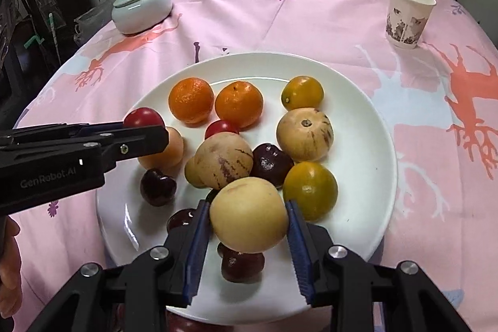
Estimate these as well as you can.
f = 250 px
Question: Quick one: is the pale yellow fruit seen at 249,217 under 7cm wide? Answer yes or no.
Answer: yes

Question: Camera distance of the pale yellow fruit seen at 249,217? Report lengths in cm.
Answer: around 10.1cm

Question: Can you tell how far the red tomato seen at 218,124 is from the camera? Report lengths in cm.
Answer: around 20.9cm

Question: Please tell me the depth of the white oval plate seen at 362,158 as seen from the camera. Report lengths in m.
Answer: around 0.186m

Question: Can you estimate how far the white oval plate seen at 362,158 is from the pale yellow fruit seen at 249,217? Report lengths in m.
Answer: around 0.127m

